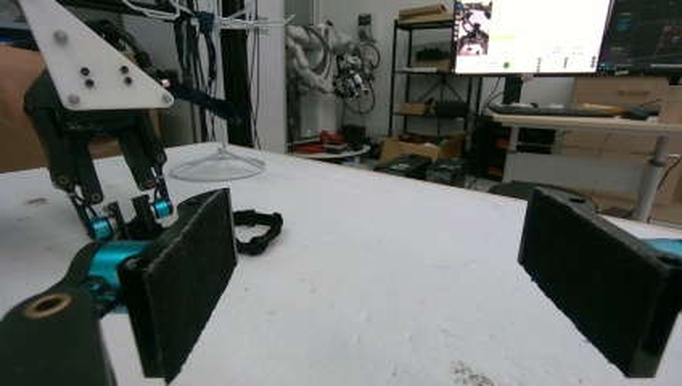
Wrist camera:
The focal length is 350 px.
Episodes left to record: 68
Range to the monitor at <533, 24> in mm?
around 1457 millimetres
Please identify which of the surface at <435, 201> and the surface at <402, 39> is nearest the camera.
the surface at <435, 201>
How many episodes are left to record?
There are 68 episodes left to record.
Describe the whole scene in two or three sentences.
A white tabletop fills the foreground, with two black gripper jaws at the left and right and another dark gripper with a white plate at the upper left. A black strap-like loop lies on the table, and a white wire stand is near its far edge. Behind it is a cluttered room with robotic equipment, a shelving rack, cardboard boxes and a desk.
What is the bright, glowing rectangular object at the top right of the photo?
It is a screen that is switched on and showing a mostly white display.
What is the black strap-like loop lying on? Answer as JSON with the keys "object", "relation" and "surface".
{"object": "black strap-like loop", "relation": "on", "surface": "white tabletop"}
